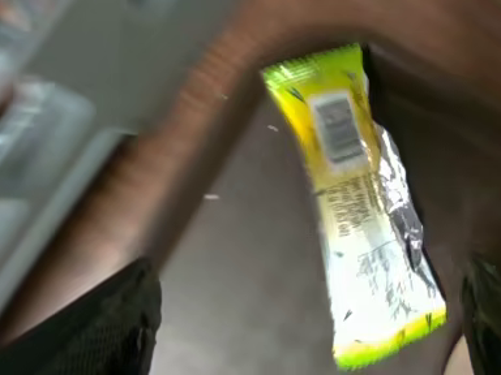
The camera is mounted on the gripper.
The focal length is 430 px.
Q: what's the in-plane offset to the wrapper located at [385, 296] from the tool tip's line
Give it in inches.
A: 1.4 to the right / 2.7 down
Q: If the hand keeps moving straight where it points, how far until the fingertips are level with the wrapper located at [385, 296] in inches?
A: 2.7
